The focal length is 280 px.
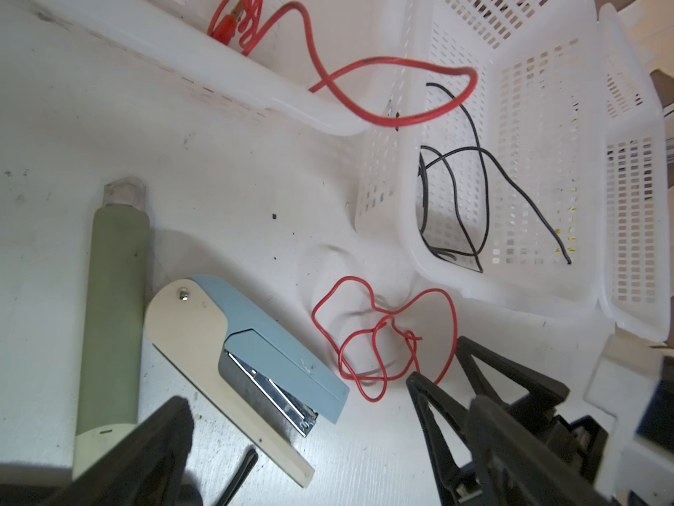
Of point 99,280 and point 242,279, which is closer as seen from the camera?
point 99,280

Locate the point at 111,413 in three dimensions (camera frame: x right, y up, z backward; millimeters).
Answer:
(-123, -81, -151)

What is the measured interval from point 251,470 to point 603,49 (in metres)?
0.519

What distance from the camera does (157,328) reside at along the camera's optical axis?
146mm

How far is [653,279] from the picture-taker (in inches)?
16.45

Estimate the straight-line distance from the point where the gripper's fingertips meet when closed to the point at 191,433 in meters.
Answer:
0.048

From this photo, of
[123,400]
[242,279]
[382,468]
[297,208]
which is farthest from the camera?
[382,468]

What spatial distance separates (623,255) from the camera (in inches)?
17.56

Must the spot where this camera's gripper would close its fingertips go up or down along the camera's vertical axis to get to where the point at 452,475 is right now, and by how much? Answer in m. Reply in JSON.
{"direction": "down", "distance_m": 0.086}

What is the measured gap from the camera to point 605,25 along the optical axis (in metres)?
0.331

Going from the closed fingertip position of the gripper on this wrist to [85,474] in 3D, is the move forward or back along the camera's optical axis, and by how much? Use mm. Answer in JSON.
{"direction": "back", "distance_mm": 32}

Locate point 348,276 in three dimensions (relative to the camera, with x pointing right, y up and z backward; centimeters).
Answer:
(1.0, -2.0, -25.5)

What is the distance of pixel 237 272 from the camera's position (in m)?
0.208

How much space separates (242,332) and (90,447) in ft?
0.299

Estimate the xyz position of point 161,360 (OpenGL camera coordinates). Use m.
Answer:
(-0.113, -0.065, -0.179)

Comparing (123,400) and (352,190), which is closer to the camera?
(123,400)

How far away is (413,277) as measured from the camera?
11.79 inches

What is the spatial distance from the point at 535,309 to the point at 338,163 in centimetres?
19.7

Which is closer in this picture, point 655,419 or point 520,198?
point 655,419

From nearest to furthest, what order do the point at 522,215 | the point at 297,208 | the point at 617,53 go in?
1. the point at 297,208
2. the point at 522,215
3. the point at 617,53

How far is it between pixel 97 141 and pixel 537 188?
406mm

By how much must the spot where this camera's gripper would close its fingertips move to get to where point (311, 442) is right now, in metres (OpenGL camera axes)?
(-0.018, -0.093, -0.135)

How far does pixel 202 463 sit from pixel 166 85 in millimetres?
240

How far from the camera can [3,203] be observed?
148 mm

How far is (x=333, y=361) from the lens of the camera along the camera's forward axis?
0.244 meters

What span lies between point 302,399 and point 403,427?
0.466 feet

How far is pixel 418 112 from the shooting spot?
164 mm
